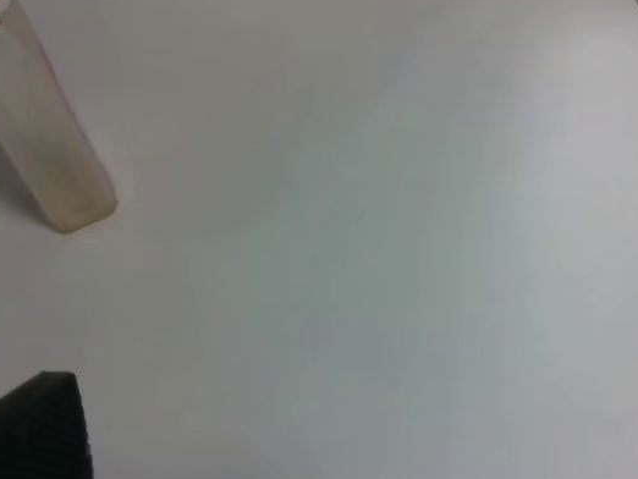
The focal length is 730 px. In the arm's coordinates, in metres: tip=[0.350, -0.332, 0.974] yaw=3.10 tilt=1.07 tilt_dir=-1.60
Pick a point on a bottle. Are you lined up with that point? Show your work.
Bottle: at (43, 127)
Spot straight below the gripper: below the picture
Error right in the picture ≈ -0.208 m
Error up in the picture ≈ 0.290 m
Picture right, in the arm's axes = (cos(yaw), sin(yaw)) = (cos(3.10), sin(3.10)) = (-0.999, 0.042)
Picture up, in the arm's axes = (-sin(yaw), cos(yaw)) = (-0.042, -0.999)
Move = error right × picture right + error up × picture up = -0.208 × (-0.999, 0.042) + 0.290 × (-0.042, -0.999) = (0.196, -0.298) m
Target = tip + move = (0.350, -0.332) + (0.196, -0.298) = (0.546, -0.630) m
Length of the move = √(0.196² + (-0.298)²) = 0.357 m
Lined up (within 0.02 m)? 0.357 ≥ 0.02, so no
